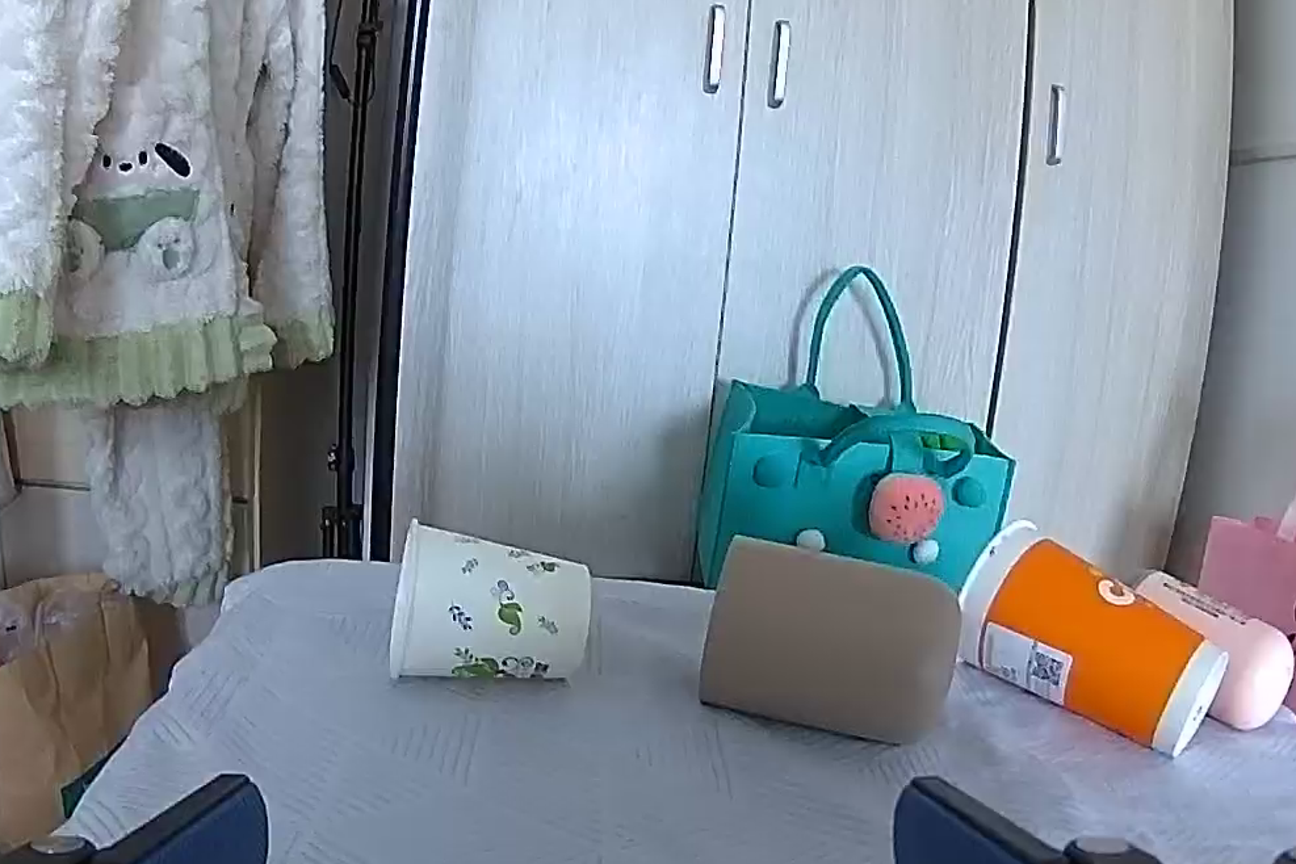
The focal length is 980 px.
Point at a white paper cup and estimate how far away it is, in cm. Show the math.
Pixel: (489, 613)
Edge pixels: (395, 598), (588, 623)
Apparent span = √((588 - 395)² + (623 - 598)²) = 195 px
Actual span ≈ 8.1 cm
Distance from the camera = focal length · actual span / apparent span = 980 · 8.1 / 195 = 40.7 cm
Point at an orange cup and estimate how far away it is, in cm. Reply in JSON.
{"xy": [1065, 630], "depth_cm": 42.7}
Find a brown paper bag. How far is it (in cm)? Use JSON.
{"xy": [0, 755], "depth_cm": 82.4}
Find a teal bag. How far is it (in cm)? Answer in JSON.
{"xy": [795, 465], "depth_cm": 86.1}
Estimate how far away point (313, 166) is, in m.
0.872
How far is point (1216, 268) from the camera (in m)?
1.044
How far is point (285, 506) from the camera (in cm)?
124.4
